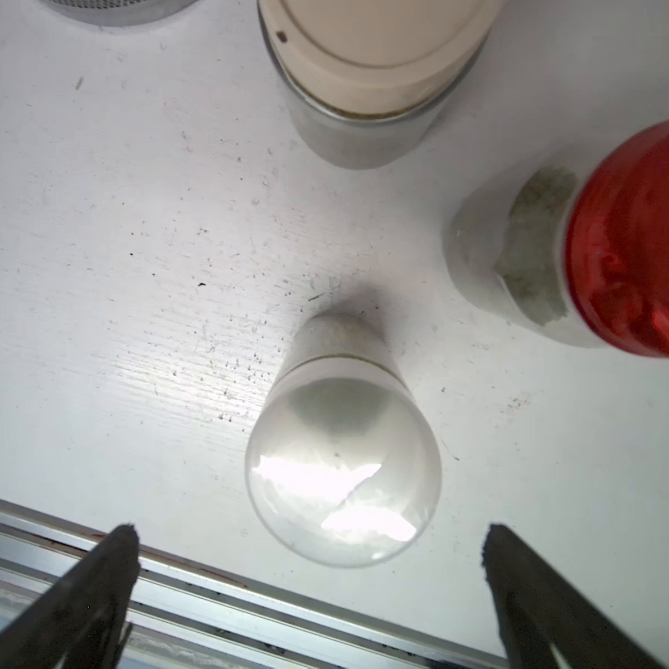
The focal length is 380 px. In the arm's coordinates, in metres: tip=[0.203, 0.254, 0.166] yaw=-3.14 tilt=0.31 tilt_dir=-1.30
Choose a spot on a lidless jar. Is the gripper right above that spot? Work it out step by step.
Lidless jar: pixel (341, 463)
Going straight down, the gripper lands at: (316, 491)
Error right in the image: about 0.007 m
Error up in the image: about 0.009 m
Image right, in the arm's axes = (cos(yaw), sin(yaw)) = (cos(-3.14), sin(-3.14)) = (-1.000, -0.002)
Image up, in the arm's axes = (-sin(yaw), cos(yaw)) = (0.002, -1.000)
Move = error right * image right + error up * image up = 0.007 * (-1.000, -0.002) + 0.009 * (0.002, -1.000) = (-0.007, -0.009) m
New position = tip + move = (0.203, 0.254) + (-0.007, -0.009) = (0.196, 0.245) m
Length of the move = sqrt((-0.007)^2 + (-0.009)^2) = 0.011 m
Lined up (within 0.02 m)? 0.011 < 0.02, so yes
